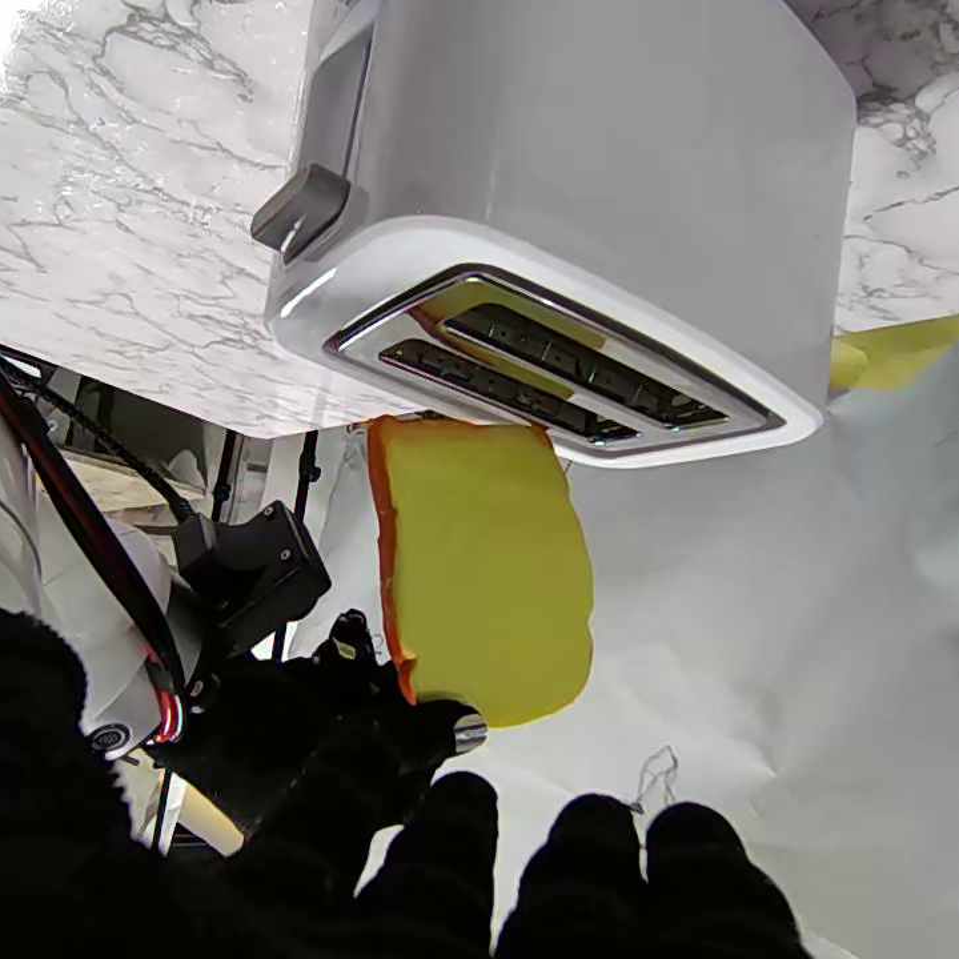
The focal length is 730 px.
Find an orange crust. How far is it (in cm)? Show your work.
Pixel: (386, 533)
Endpoints: (382, 417), (397, 674)
Apparent size = sqrt((397 - 382)^2 + (674 - 417)^2) = 257 px
Actual size ≈ 10.8 cm
Depth = focal length * actual size / apparent size = 730 * 10.8 / 257 = 30.7 cm
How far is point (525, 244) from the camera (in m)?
0.204
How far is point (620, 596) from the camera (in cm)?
86.9
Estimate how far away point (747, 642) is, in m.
0.804
